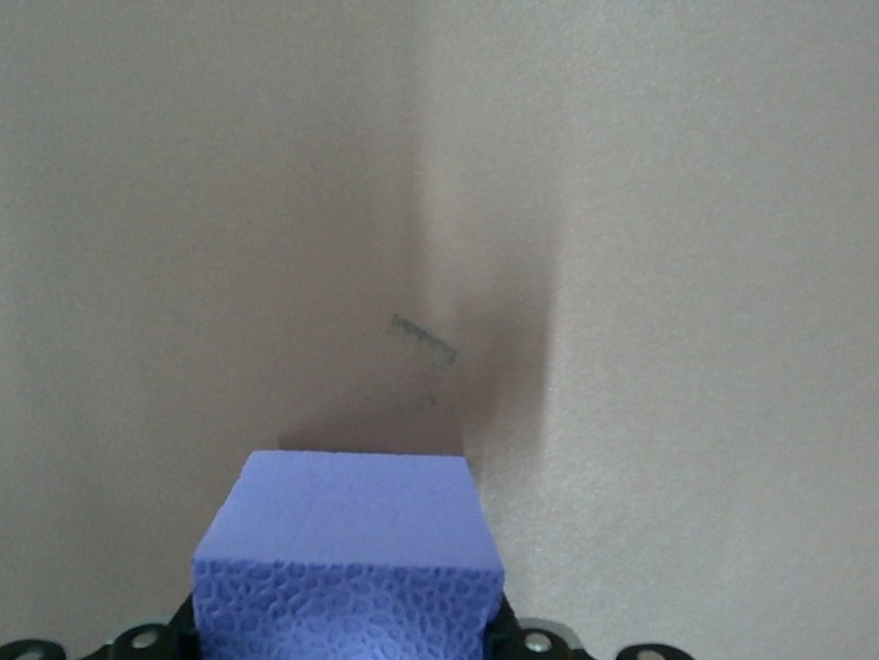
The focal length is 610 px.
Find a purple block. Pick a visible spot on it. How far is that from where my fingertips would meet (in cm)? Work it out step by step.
Where the fingertips would meet: pixel (352, 608), depth ≈ 16.4 cm
Purple block: pixel (349, 572), depth ≈ 10.9 cm
Ahead = object depth - fingertip depth = 10.9 - 16.4 = -5.5 cm
Right of the fingertips ≈ 0.3 cm
Down from the fingertips ≈ -2.8 cm
Distance = sqrt(ahead^2 + right^2 + down^2) = sqrt((-5.5)^2 + 0.3^2 + (-2.8)^2) = 6.2 cm
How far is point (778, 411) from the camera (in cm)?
15.9
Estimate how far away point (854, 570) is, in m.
0.170
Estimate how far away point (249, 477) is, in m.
0.143
